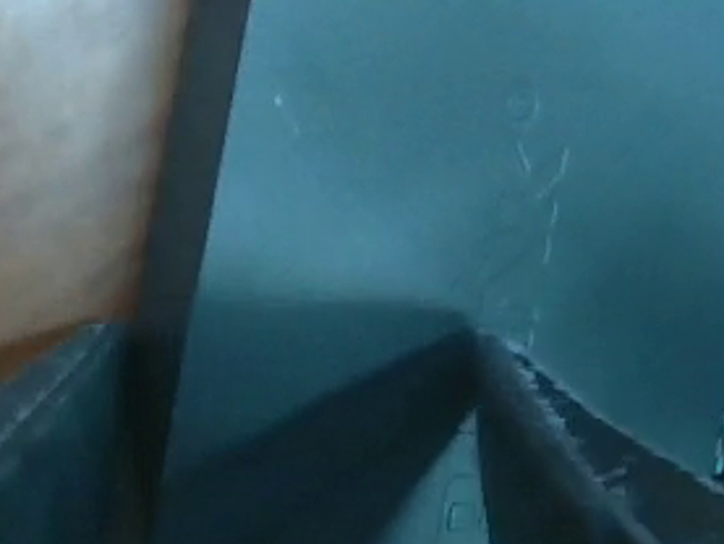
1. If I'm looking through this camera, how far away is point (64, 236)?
14.6 centimeters
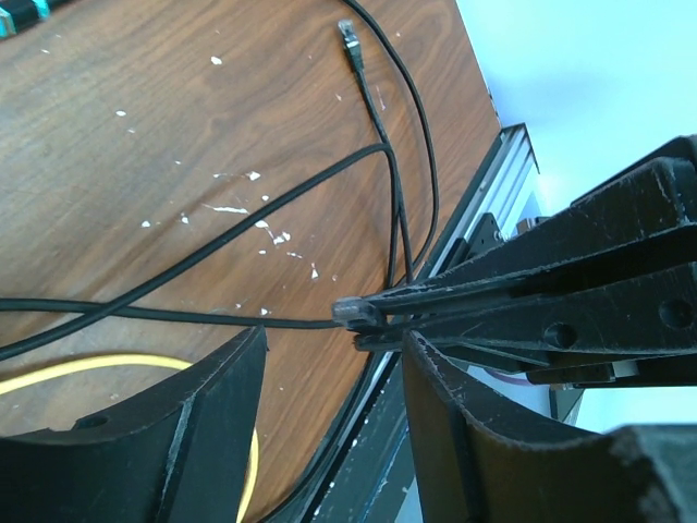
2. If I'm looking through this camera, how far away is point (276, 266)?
34.1 centimeters
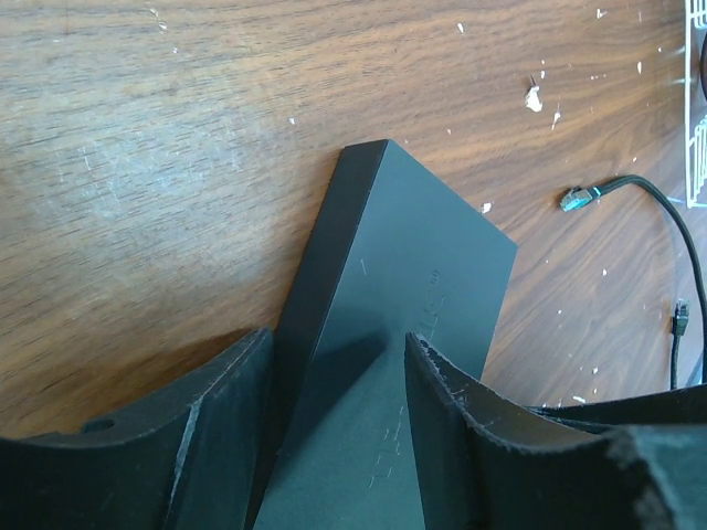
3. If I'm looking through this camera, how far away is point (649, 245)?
42.4 centimeters
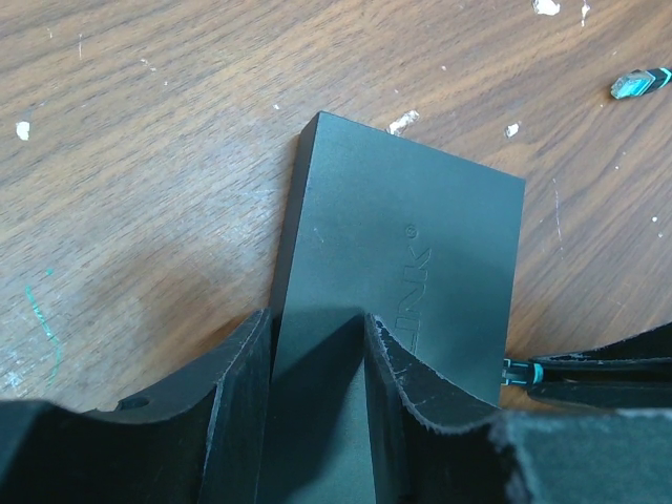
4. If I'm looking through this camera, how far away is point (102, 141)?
14.3 centimeters
